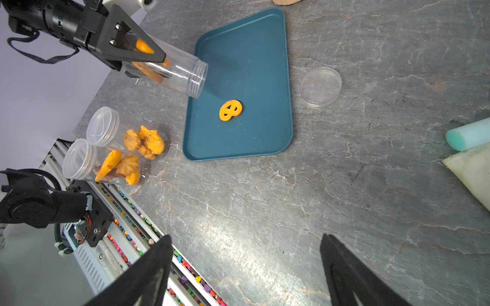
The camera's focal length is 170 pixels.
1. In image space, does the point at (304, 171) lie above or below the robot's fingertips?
above
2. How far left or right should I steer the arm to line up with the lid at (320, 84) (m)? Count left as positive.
-0.125
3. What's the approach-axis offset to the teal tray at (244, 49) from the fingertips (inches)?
14.5
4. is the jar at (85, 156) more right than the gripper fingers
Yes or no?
no
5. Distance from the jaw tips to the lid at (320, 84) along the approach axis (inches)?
9.8
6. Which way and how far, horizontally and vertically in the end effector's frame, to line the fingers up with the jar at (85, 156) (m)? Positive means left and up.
0.261, -0.046
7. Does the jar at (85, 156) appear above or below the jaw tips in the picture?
above
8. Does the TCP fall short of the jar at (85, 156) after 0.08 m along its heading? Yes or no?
yes
